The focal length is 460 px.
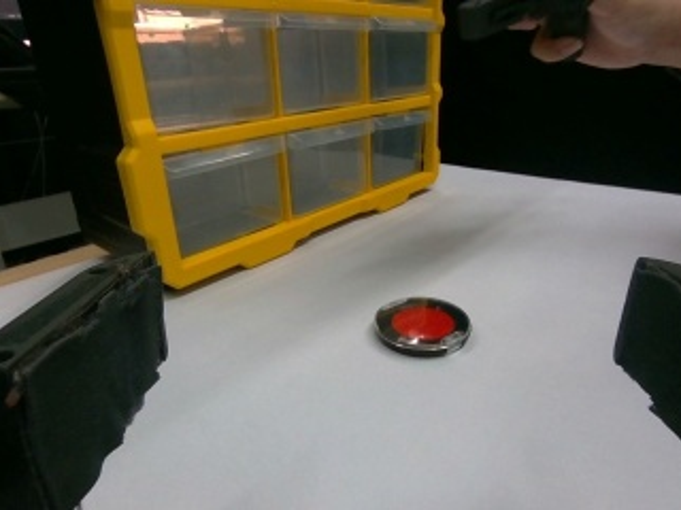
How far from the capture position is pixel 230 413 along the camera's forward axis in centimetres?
24.0

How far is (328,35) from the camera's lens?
427mm

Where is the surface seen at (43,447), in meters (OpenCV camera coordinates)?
(-0.042, 0.027, 0.065)

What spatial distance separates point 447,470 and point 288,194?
28.8 cm

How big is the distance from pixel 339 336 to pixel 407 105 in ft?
1.09

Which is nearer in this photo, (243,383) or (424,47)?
(243,383)

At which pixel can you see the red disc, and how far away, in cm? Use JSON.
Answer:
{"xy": [422, 324], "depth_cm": 29.7}

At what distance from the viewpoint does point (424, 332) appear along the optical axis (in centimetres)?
28.8

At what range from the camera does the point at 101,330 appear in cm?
7.8

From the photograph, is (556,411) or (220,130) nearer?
(556,411)

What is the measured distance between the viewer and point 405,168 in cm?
57.1

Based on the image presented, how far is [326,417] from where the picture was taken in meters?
0.23

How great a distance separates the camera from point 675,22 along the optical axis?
33.6 centimetres

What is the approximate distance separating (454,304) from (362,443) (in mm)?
146

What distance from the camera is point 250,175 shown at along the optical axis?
0.40 metres

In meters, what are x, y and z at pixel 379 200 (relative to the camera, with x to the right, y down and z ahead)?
(0.045, -0.062, 0.525)

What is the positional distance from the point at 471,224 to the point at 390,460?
1.075ft

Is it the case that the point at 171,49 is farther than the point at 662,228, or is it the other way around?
the point at 662,228
